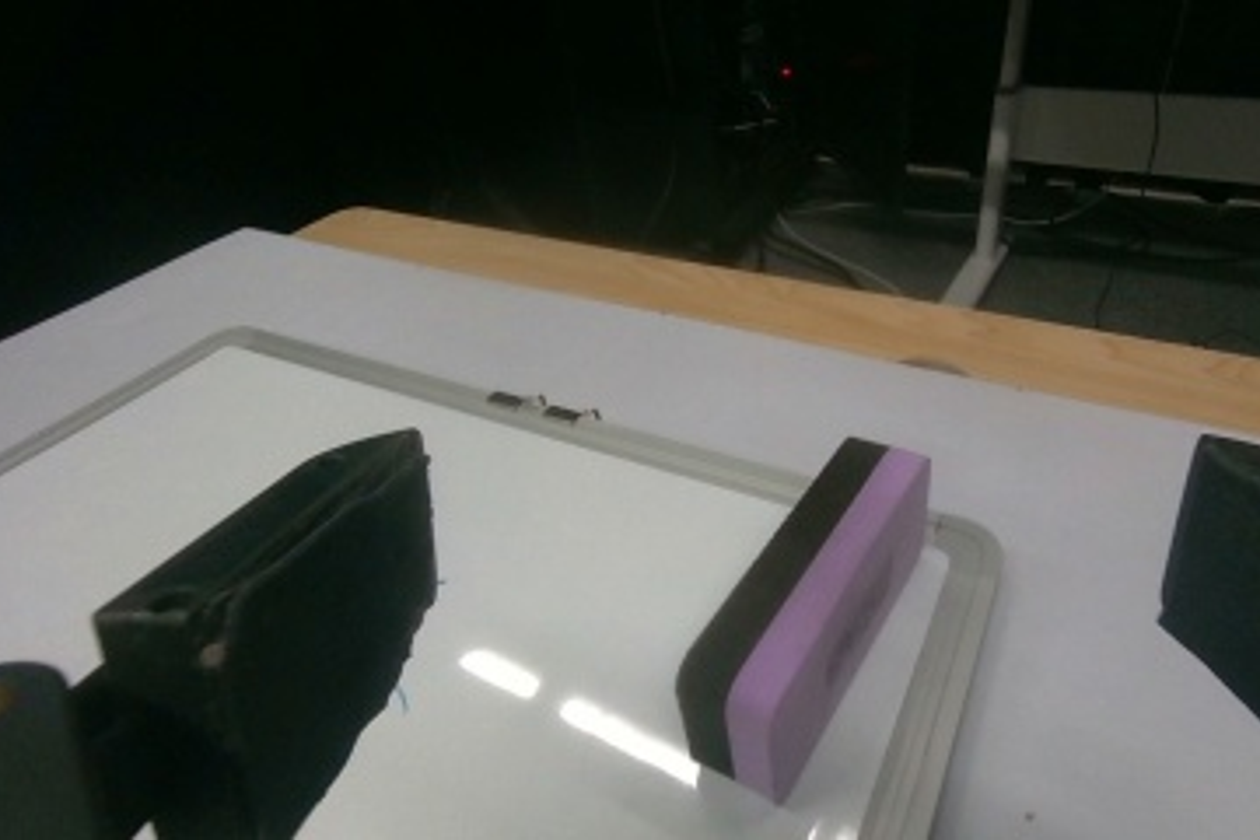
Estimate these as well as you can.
[INFO] physical length of the eraser seen at (785, 638): 4.3 inches.
[INFO] the whiteboard seen at (603, 526) ↔ the eraser seen at (785, 638) distance: 4.9 inches.
